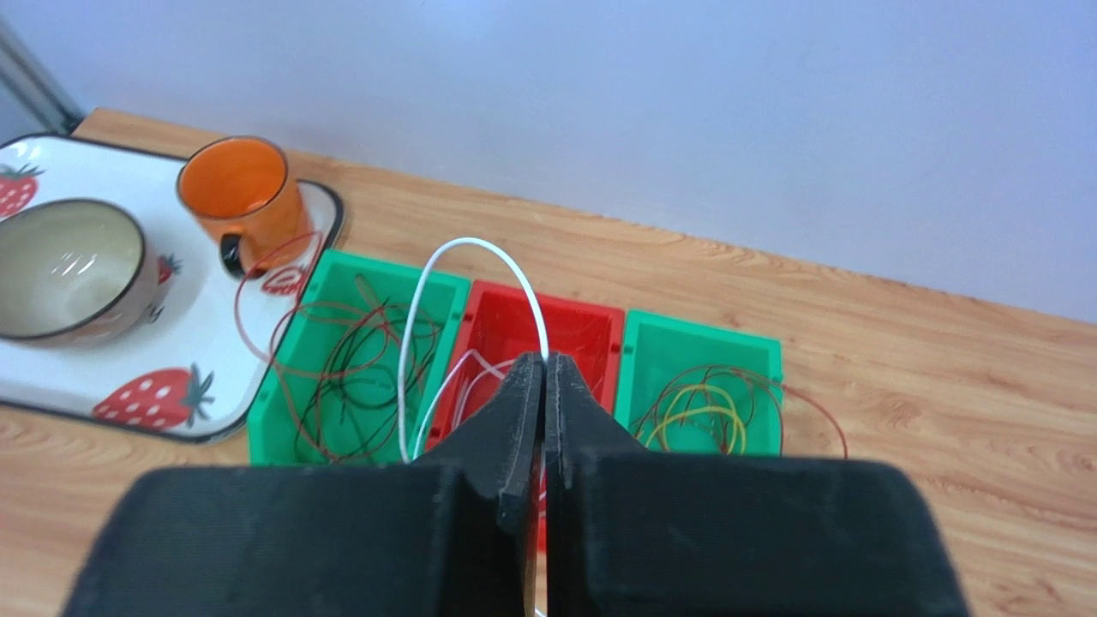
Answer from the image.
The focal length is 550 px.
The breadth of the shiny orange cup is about 8 cm.
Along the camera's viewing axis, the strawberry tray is 45 cm out.
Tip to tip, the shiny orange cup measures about 11 cm.
